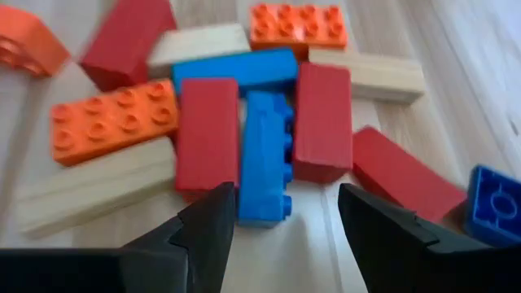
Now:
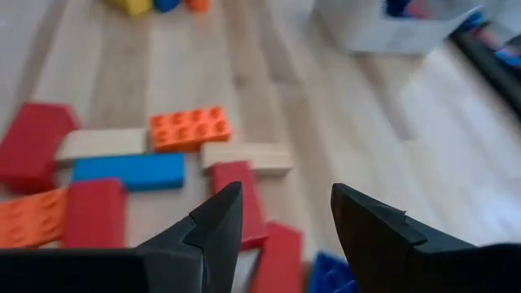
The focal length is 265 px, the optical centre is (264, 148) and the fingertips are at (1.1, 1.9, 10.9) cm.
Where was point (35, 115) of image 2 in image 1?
[134, 5]
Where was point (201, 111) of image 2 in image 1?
[312, 9]
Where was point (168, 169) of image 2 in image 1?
[277, 69]
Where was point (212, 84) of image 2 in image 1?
out of view
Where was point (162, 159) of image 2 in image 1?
[269, 58]
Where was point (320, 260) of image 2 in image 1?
[482, 176]
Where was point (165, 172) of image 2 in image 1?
[273, 71]
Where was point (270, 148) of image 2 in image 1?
[396, 63]
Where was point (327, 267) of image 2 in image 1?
[492, 187]
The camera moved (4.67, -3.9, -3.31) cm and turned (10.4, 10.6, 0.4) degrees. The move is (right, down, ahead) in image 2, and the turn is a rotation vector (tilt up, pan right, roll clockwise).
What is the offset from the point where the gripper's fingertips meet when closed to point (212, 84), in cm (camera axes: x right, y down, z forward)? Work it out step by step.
Match in image 1: out of view, so can't triangulate
Depth by eye ≈ 28.1 cm
Right of the camera = (x - centre x) * depth / focal length = (212 - 264) * 28.1 / 265 = -5.5 cm
Down from the camera = (y - centre y) * depth / focal length = (84 - 148) * 28.1 / 265 = -6.8 cm
From the fingertips = (right, down, depth) - fingertips = (-5.5, -6.8, 28.1) - (1.1, 1.9, 10.9) = (-6.6, -8.7, 17.2) cm
Between the fingers? no
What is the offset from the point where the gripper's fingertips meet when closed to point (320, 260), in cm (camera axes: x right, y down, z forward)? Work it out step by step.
Match in image 1: (482, 176)
Lens distortion: small
Corrected for the turn = (482, 176) rotated by (-10.4, -10.6, -0.4) degrees = (416, 218)
Parallax in x = 416 - 320 = 96 px
Pixels from centre = 416 - 264 = 152 px
Depth = (focal length * move right - pixels from centre * move ahead) / parallax = (265 * 4.67 - 152 * (-3.31)) / 96 = (1237.55 - (-503.12)) / 96 = 1740.67 / 96 = 18.1 cm
Right of the camera = (x - centre x) * depth / focal length = (320 - 264) * 18.1 / 265 = 3.8 cm
Down from the camera = (y - centre y) * depth / focal length = (260 - 148) * 18.1 / 265 = 7.6 cm
From the fingertips = (right, down, depth) - fingertips = (3.8, 7.6, 18.1) - (1.1, 1.9, 10.9) = (2.7, 5.7, 7.2) cm
Between the fingers? no
